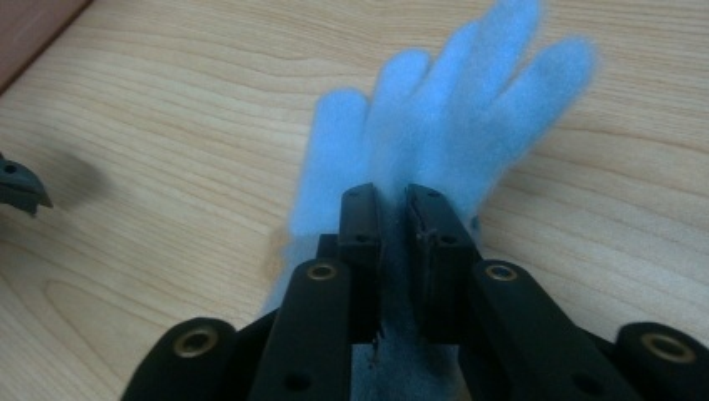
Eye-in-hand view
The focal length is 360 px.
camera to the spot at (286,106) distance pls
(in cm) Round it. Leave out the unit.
15
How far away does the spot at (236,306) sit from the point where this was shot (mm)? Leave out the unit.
119
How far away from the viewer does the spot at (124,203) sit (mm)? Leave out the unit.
148
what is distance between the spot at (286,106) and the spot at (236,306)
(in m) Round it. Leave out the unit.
0.08
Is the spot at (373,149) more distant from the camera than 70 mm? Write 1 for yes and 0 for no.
1
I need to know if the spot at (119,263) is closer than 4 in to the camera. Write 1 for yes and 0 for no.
0
